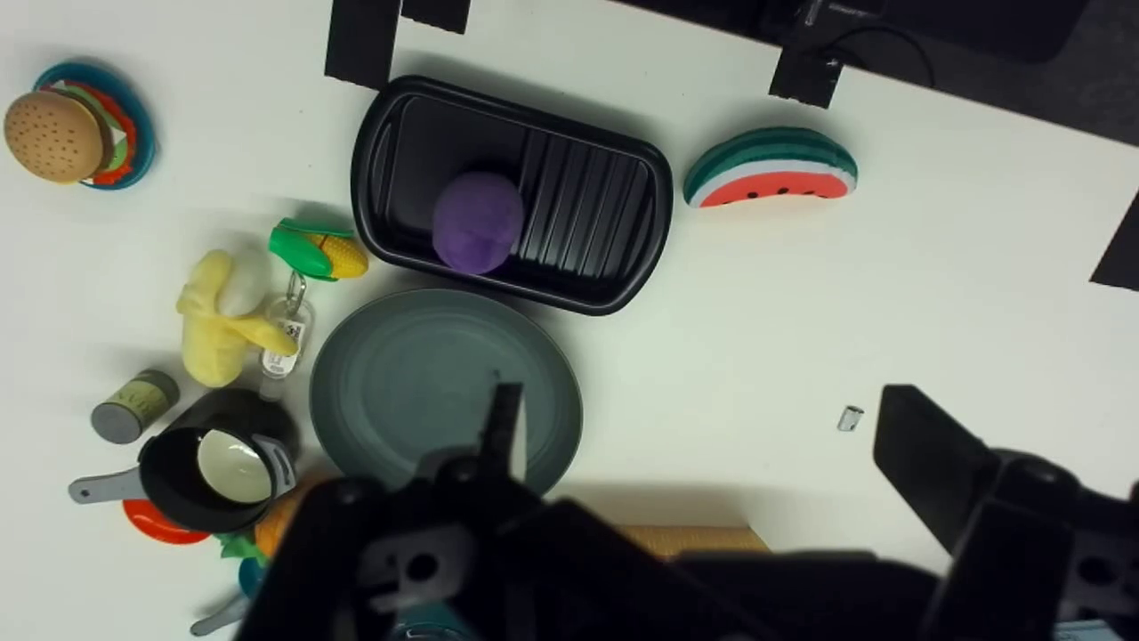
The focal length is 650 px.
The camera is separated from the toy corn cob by 53.5 centimeters.
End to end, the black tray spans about 26.0 centimeters.
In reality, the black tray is 15.0 centimeters wide.
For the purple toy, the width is 7.1 centimeters.
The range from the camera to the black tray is 54.6 centimeters.
